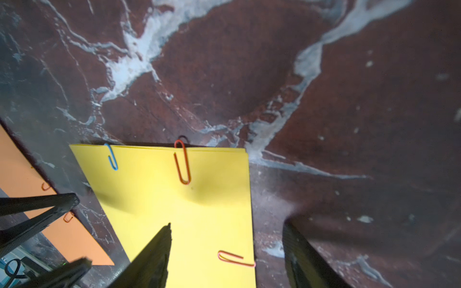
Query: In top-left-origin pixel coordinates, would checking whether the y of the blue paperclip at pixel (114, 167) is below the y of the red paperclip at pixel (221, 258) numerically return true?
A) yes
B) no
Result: A
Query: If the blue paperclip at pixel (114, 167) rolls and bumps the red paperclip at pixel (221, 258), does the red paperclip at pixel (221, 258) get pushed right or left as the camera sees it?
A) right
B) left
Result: A
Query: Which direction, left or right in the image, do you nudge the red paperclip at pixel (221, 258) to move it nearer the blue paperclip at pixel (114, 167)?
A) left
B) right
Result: A
